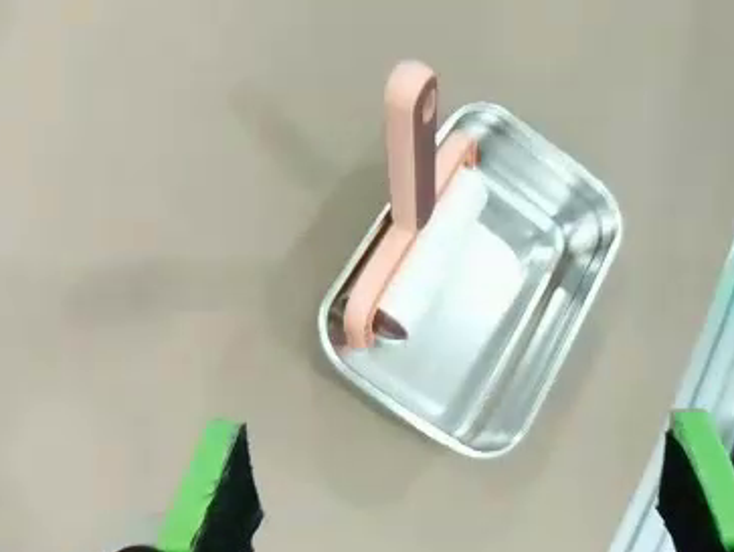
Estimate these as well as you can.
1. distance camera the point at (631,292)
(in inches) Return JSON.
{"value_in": 18.9}
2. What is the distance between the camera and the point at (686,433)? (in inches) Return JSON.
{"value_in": 4.8}
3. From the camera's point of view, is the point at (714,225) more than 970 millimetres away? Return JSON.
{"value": false}
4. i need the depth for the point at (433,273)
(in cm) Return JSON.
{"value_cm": 39.1}
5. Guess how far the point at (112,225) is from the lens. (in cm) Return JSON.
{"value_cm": 39.0}
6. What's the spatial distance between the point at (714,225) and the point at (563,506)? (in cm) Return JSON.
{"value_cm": 25.0}
